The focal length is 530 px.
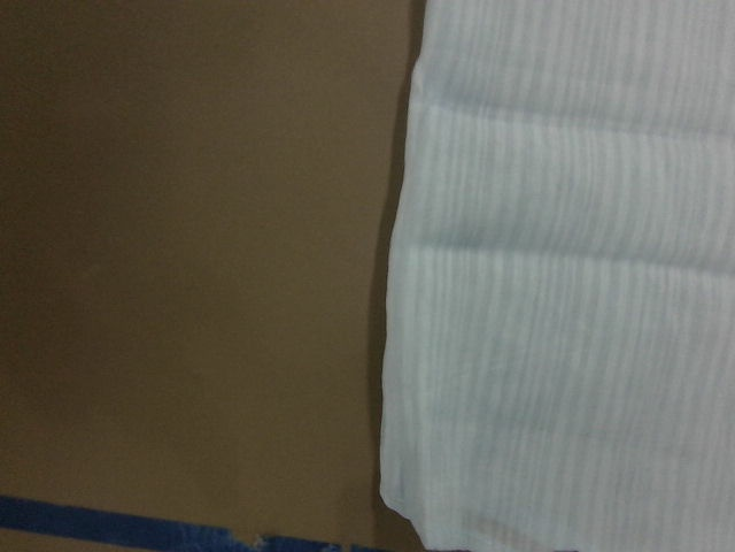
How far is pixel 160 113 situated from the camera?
16.1 cm

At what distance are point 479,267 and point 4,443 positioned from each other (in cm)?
15.4

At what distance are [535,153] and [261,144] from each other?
8.4 cm

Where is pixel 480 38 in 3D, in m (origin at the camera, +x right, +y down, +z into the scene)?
(0.034, -0.073, 0.162)

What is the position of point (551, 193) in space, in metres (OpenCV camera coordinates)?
(0.057, -0.026, 0.164)

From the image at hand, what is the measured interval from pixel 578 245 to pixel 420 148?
57mm

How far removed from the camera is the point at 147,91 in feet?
0.528

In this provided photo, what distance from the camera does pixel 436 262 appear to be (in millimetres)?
163

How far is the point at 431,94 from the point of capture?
0.531 feet

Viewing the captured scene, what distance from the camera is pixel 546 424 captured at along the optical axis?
0.546ft

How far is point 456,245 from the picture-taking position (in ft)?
0.536

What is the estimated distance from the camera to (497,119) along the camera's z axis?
16.4cm

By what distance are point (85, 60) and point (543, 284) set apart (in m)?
0.155

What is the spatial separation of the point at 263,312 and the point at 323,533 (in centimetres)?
7.1

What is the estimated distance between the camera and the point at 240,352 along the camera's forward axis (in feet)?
0.537

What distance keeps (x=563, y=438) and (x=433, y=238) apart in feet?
0.244

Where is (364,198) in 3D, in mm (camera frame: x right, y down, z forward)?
(-1, -25, 164)

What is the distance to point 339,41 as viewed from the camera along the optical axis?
0.163m
